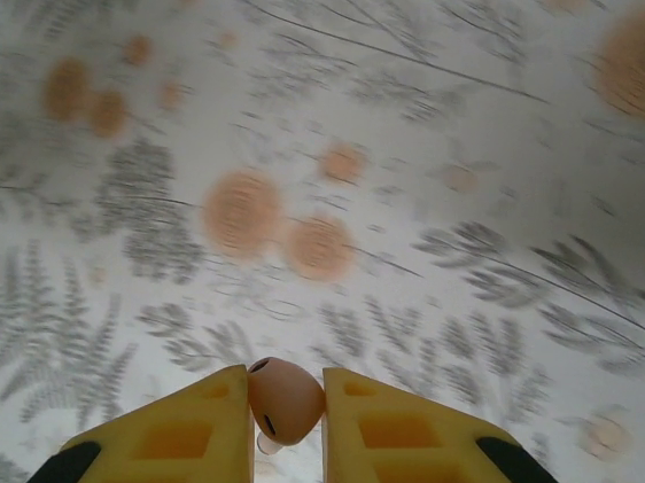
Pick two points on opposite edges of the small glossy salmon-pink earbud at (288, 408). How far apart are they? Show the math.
True span ≈ 1.6 cm
Edge pixels: (279, 359), (295, 443)
Span in the image = √((295 − 279)² + (443 − 359)²) = 86 px
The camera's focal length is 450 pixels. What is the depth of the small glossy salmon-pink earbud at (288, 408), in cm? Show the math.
Depth = focal length × true span / span in the image = 450 × 1.6 / 86 = 8.4 cm
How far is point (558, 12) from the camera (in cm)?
16.6
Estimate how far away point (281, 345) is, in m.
0.197
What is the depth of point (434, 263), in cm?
17.5
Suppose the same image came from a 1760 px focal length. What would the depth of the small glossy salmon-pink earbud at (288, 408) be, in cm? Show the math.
Depth = focal length × true span / span in the image = 1760 × 1.6 / 86 = 32.7 cm
